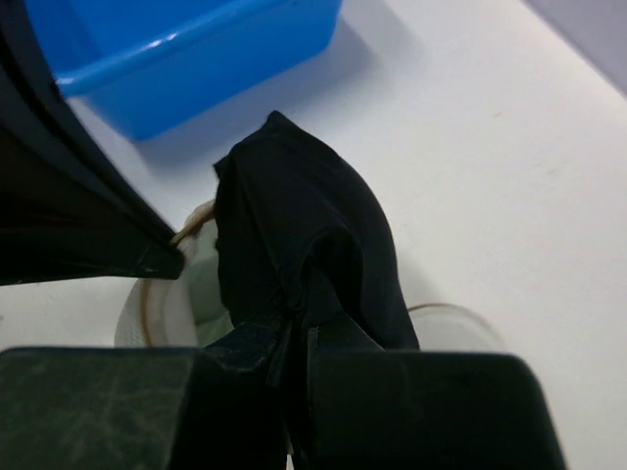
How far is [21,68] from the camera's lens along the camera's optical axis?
0.121 metres

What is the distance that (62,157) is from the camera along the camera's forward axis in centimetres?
12.8

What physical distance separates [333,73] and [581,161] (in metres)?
0.280

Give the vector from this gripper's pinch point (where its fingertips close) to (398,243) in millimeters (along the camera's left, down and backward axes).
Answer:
(-78, -9, -214)

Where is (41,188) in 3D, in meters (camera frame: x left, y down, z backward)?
(0.096, -0.015, -0.130)

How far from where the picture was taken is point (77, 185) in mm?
131

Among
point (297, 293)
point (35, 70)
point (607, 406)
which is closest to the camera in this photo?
point (297, 293)

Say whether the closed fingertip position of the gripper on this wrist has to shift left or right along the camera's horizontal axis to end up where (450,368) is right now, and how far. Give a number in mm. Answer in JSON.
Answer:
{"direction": "right", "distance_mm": 16}

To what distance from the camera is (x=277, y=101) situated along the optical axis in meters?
0.405

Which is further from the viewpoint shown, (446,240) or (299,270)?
(446,240)

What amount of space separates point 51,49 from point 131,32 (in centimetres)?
9.8

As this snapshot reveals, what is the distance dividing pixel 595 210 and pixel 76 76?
1.532 ft

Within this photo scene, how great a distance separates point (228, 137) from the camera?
1.271 ft

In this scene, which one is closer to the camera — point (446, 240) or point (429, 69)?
point (446, 240)

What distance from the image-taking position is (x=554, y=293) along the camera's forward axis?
355 millimetres

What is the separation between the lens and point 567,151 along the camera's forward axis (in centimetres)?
40.6

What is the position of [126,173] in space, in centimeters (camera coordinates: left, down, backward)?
(18.8, -5.7, -37.0)

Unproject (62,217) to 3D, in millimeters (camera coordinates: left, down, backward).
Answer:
(94, -6, -138)

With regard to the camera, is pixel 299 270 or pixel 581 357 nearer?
pixel 299 270

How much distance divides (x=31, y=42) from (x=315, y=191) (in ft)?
0.361

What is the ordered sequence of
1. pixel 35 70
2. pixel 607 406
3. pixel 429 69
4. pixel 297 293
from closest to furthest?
1. pixel 297 293
2. pixel 35 70
3. pixel 607 406
4. pixel 429 69

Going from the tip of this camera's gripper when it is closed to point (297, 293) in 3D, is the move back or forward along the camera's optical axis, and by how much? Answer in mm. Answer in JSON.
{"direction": "back", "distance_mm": 41}

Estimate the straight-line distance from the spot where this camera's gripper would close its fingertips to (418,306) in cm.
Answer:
22.1

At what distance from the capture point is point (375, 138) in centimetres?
39.7

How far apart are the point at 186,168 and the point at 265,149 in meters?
0.264

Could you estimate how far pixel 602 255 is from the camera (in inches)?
14.57

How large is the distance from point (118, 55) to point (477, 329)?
0.357 meters
